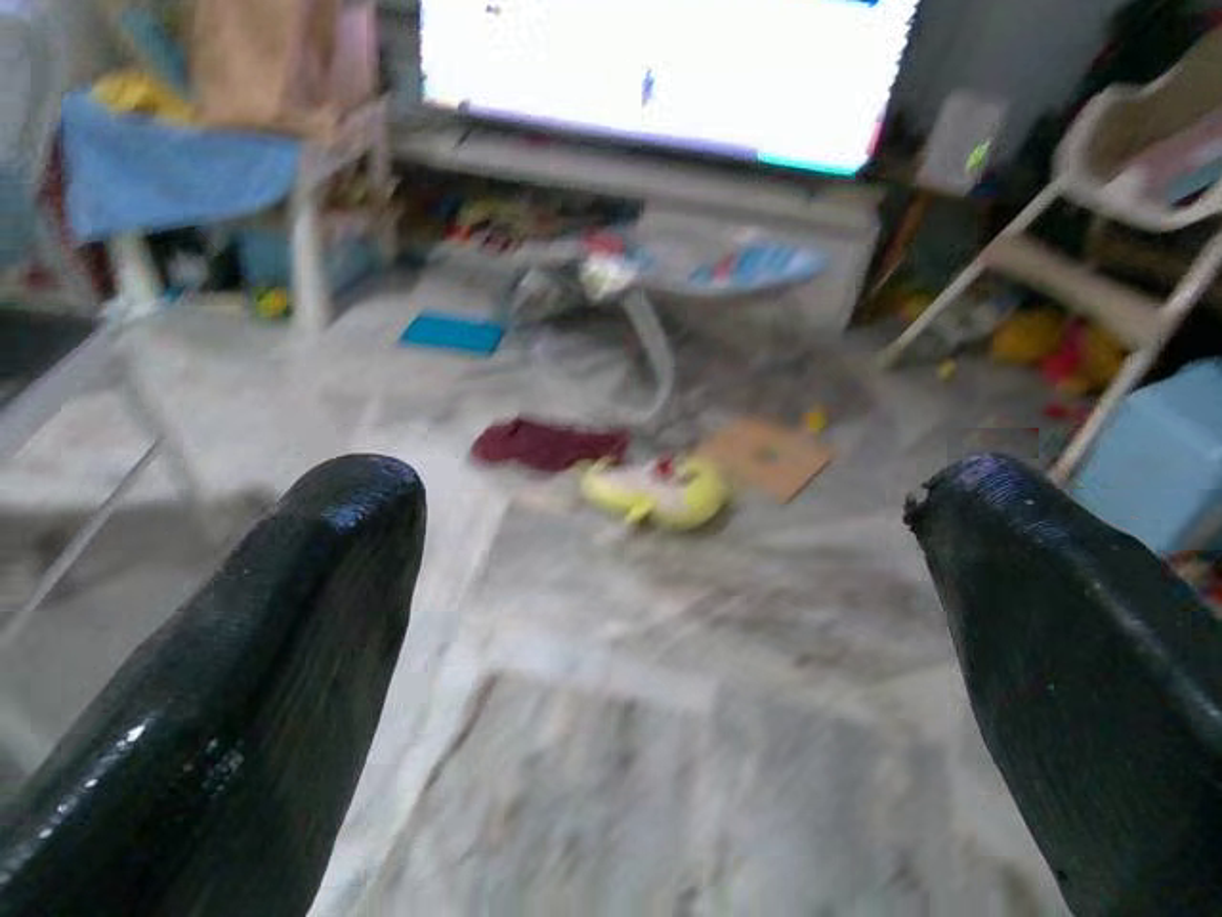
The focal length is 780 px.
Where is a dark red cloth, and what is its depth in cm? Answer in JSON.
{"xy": [516, 440], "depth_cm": 141.8}
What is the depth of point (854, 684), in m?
1.054
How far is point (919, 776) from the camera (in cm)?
95.2
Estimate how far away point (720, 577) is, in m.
1.197
